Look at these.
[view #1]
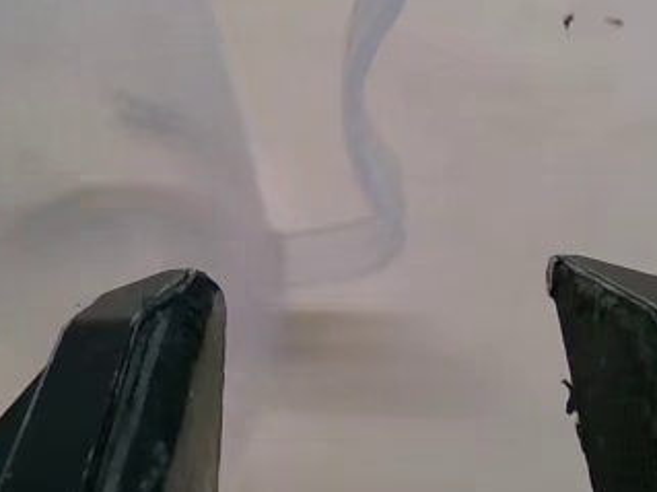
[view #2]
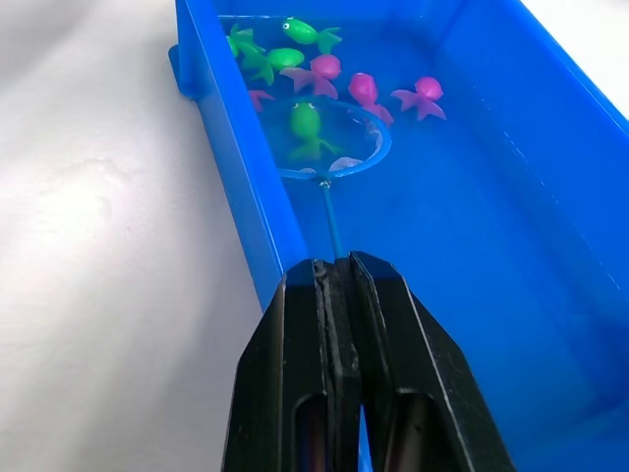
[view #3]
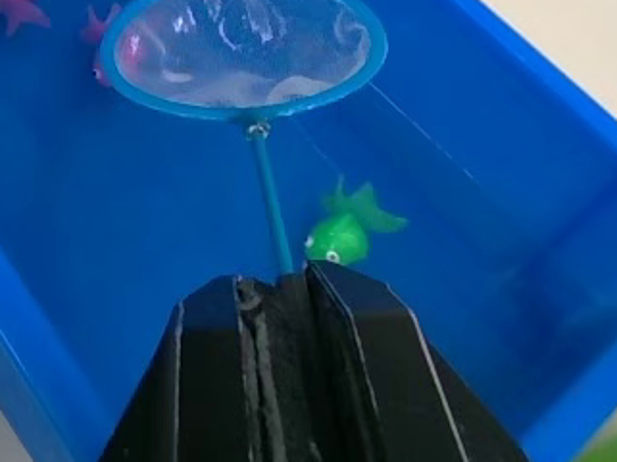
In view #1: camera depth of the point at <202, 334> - 0.075 m
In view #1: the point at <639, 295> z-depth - 0.075 m
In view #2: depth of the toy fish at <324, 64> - 0.222 m
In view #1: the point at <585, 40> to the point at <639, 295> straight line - 0.142 m
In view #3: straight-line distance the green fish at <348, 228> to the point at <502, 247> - 0.058 m
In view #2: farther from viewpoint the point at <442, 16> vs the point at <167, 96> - The point at <442, 16>
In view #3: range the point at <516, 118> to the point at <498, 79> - 0.014 m
